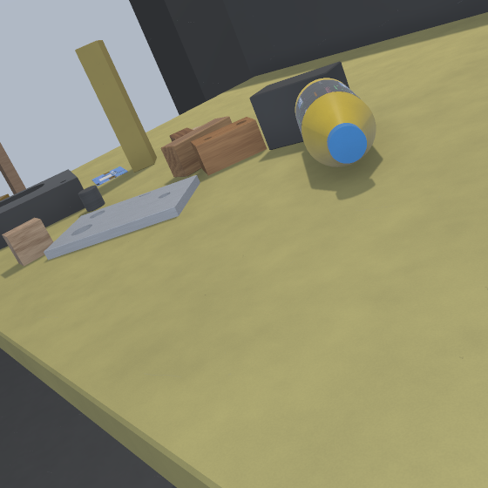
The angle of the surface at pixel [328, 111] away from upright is 60°.
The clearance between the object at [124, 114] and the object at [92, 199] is 13.0 centimetres.
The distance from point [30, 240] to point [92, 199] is 13.6 centimetres.
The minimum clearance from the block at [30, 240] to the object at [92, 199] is 9.9 centimetres.
